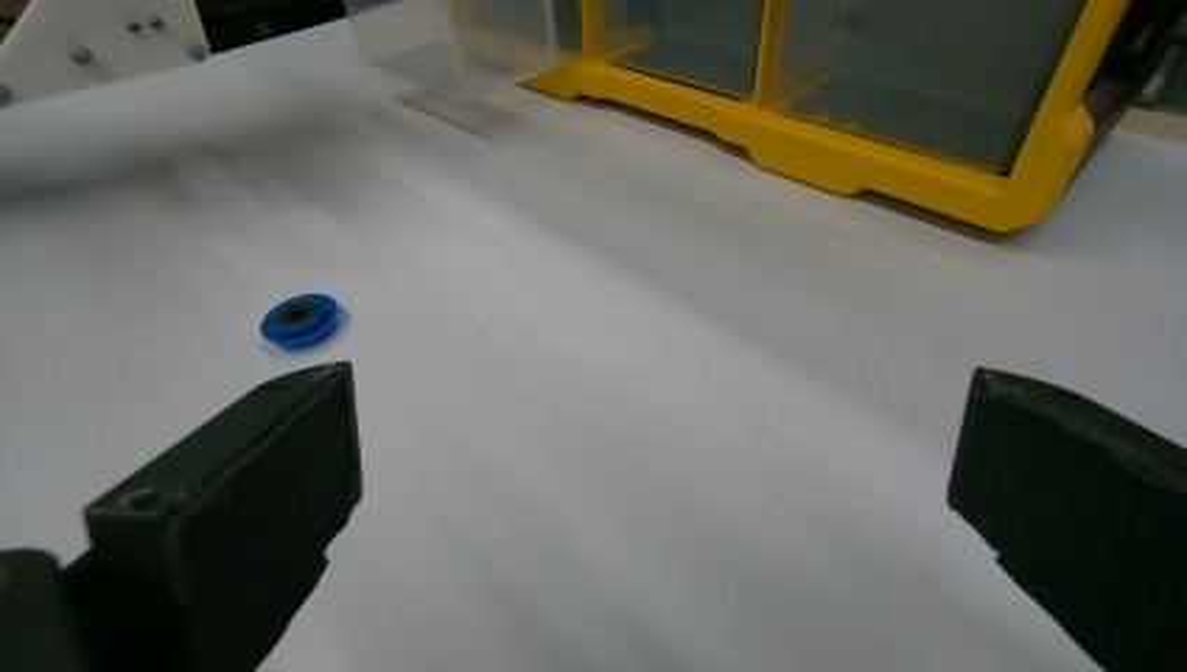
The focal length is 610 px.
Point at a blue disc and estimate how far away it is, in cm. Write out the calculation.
Position in the image: (298, 323)
Opposite edges: (265, 333), (336, 309)
Size in the image = √((336 - 265)² + (333 - 309)²) = 75 px
Physical size ≈ 2.7 cm
Distance from the camera = focal length × physical size / size in the image = 610 × 2.7 / 75 = 22.0 cm
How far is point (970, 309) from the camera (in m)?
0.23
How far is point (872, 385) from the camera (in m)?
0.20
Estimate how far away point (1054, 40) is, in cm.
21.3
